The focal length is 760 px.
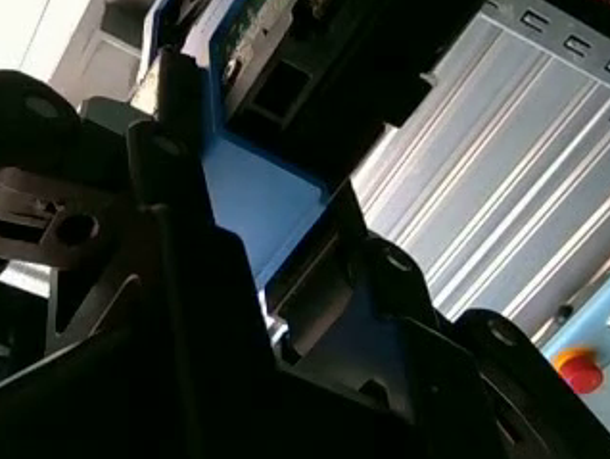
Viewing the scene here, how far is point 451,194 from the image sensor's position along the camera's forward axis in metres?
0.562

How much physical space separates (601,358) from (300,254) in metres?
0.527

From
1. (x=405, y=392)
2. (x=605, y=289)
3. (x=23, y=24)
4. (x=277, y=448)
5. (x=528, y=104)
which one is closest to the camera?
(x=277, y=448)

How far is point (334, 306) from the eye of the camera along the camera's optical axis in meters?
0.128

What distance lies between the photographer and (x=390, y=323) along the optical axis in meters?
0.110

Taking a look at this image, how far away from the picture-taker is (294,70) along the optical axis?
129mm

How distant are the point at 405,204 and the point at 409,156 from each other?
0.040 metres

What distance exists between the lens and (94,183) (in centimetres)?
10.4

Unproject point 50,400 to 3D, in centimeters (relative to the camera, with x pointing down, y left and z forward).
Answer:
(1.6, 2.4, 7.1)

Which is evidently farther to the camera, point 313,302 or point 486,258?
point 486,258

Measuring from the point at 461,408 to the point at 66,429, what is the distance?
48mm

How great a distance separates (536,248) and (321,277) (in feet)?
1.626

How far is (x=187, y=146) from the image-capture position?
116 mm

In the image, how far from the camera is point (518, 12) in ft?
0.998

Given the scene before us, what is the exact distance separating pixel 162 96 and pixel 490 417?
0.075 meters

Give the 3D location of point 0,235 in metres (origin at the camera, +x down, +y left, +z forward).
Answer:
(0.001, 0.042, 0.100)

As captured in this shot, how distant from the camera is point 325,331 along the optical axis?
5.01 inches

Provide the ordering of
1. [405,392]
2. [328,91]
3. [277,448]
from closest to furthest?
[277,448] < [405,392] < [328,91]

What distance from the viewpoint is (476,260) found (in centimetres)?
59.9

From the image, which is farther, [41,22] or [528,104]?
[528,104]

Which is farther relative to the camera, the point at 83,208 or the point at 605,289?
the point at 605,289

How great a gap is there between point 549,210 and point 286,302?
0.479 metres

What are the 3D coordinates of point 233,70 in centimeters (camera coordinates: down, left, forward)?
(-3.0, 1.4, 14.1)
